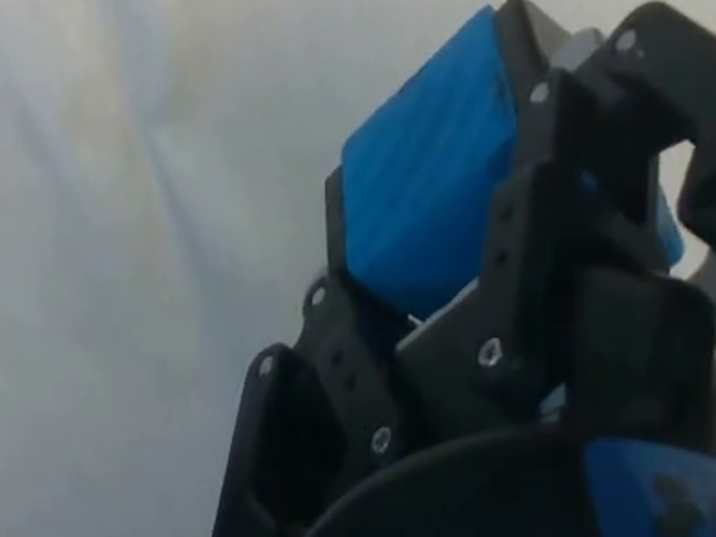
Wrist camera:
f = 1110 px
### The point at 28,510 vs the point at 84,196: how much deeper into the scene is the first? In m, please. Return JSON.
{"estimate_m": 0.075}

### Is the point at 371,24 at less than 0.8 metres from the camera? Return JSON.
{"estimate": true}

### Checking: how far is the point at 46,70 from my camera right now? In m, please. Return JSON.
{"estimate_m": 0.424}

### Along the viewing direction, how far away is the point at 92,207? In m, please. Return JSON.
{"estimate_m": 0.448}

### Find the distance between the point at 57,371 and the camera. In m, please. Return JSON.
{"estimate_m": 0.485}

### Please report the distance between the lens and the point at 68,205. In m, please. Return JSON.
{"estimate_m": 0.448}

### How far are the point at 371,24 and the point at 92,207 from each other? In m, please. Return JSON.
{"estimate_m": 0.136}

